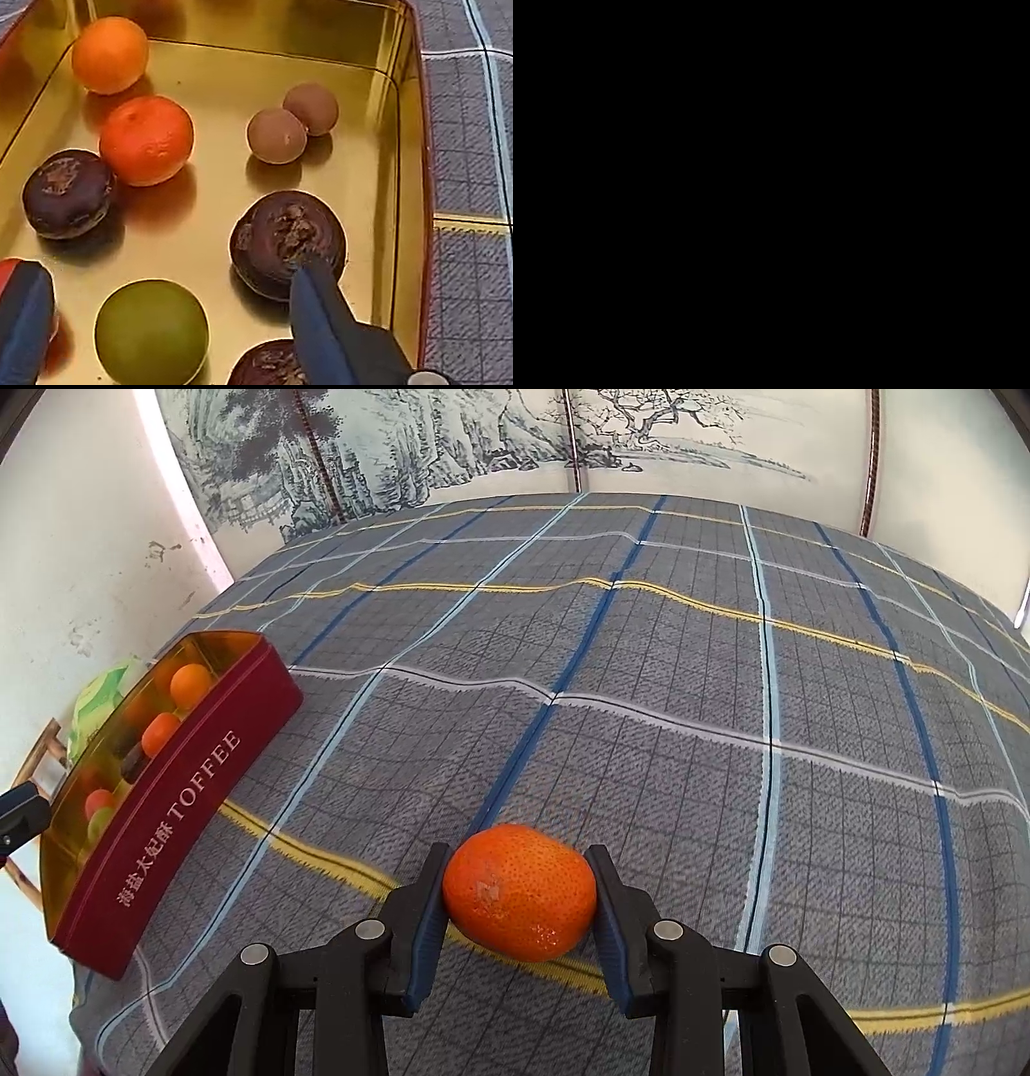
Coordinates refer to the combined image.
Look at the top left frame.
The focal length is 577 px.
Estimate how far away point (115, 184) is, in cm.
24.8
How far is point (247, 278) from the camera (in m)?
0.200
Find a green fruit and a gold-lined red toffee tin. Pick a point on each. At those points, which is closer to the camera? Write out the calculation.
Green fruit: pixel (151, 337), depth: about 16.7 cm
Gold-lined red toffee tin: pixel (413, 92), depth: about 21.9 cm
Comparison: 16.7 < 21.9
Closer to the camera: green fruit
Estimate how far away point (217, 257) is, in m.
0.222
